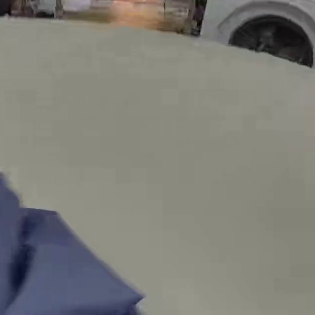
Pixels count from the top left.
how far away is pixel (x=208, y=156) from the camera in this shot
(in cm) roughly 26.0 cm
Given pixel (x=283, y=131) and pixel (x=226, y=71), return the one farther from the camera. pixel (x=226, y=71)
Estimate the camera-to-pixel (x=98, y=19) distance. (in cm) roughly 141.8 cm
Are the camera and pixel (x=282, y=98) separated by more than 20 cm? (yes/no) yes
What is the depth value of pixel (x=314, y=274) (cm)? roughly 16.6 cm
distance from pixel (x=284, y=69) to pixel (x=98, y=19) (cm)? roughly 117.4 cm
